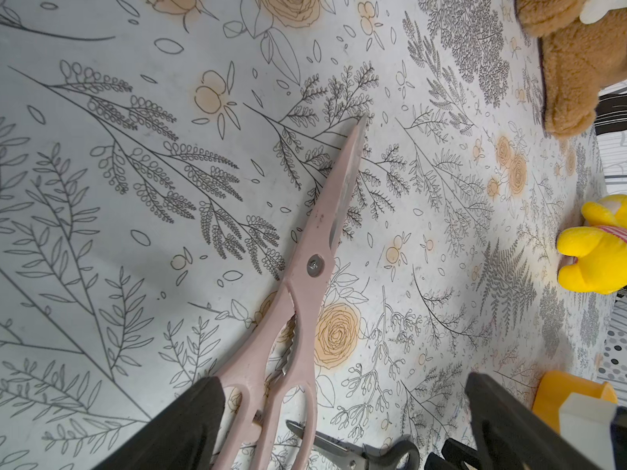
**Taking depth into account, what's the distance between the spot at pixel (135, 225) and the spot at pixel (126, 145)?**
2.9 cm.

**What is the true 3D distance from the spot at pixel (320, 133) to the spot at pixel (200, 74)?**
6.2 cm.

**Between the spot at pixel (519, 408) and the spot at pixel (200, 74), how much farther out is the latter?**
5.1 cm.

